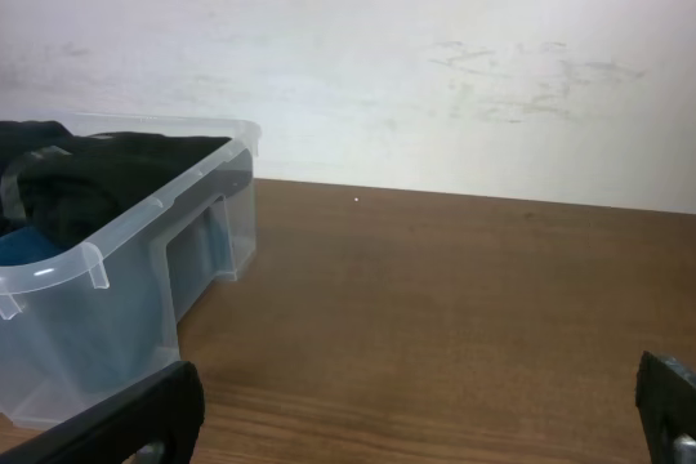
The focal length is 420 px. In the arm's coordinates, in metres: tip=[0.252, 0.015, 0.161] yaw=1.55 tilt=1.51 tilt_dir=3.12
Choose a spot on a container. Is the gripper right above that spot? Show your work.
Container: pixel (90, 304)
Where the gripper would land: below the picture
Gap right in the picture ≈ -0.172 m
Gap up in the picture ≈ 0.116 m
Picture right, in the arm's axes = (cos(yaw), sin(yaw)) = (cos(1.55), sin(1.55)) = (0.021, 1.000)
Picture up, in the arm's axes = (-sin(yaw), cos(yaw)) = (-1.000, 0.021)
Move = gap right · picture right + gap up · picture up = -0.172 · (0.021, 1.000) + 0.116 · (-1.000, 0.021) = (-0.120, -0.170) m
Goal = tip + move = (0.252, 0.015) + (-0.120, -0.170) = (0.132, -0.155) m
Length of the move = √((-0.120)² + (-0.170)²) = 0.208 m
Lined up (within 0.02 m)? 0.208 ≥ 0.02, so no
